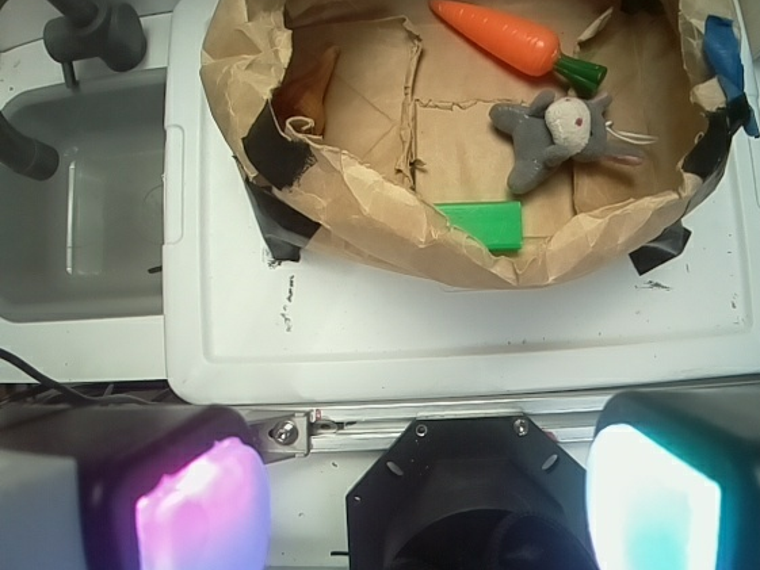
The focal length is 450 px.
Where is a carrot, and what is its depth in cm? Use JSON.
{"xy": [497, 34], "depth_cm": 28.1}
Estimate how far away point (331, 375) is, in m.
0.289
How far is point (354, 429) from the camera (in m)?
0.288
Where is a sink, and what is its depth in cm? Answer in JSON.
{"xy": [75, 210], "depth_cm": 35.7}
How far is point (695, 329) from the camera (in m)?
0.286
